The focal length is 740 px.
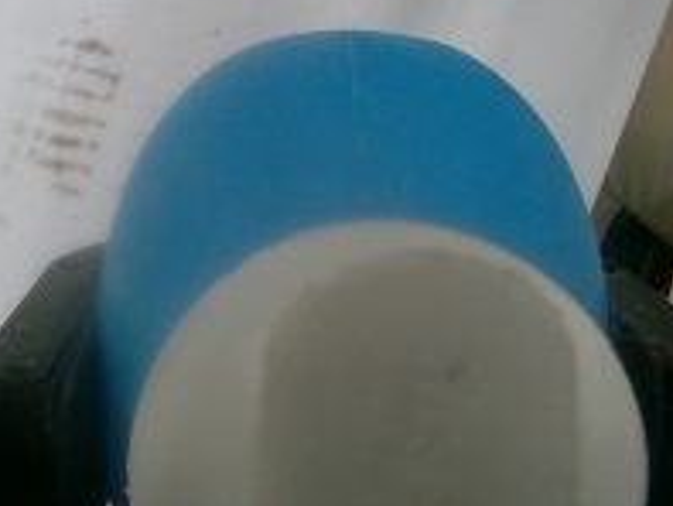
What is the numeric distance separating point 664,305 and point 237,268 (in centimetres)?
5.6

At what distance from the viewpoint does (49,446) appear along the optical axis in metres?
0.071

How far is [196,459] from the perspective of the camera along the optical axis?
6.3 cm

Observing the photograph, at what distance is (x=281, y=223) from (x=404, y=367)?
0.060 ft

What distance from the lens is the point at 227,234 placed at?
0.241 ft

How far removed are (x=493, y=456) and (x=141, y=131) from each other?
0.291 meters

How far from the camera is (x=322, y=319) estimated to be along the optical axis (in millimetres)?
62

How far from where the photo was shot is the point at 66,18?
0.319 metres

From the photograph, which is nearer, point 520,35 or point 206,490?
point 206,490

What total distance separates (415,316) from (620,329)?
3.8cm

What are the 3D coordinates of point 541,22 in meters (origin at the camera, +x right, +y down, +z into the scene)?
(0.089, -0.102, 0.338)

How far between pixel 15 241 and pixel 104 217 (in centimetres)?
4.3

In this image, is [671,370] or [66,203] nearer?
[671,370]

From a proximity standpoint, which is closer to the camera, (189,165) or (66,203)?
(189,165)

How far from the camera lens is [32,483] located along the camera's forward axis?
0.072m

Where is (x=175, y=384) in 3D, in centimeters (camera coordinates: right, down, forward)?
(-1.4, 1.2, 6.4)

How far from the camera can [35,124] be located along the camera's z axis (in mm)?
323

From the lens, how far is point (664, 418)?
3.21 inches

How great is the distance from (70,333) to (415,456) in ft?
0.133

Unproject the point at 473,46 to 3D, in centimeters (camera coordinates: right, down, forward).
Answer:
(6.0, -9.2, 33.7)

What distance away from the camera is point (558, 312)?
6.6 centimetres
